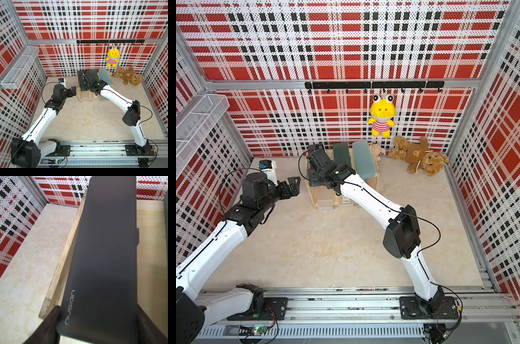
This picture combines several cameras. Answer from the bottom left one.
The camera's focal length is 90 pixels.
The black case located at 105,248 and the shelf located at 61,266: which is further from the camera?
the shelf
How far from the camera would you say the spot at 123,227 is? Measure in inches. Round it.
approx. 4 inches
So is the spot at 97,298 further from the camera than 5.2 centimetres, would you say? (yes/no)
yes
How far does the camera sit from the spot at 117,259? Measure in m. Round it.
approx. 0.09 metres
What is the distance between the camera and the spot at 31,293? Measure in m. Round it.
approx. 0.39 metres
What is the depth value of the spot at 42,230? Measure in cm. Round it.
approx. 50 centimetres
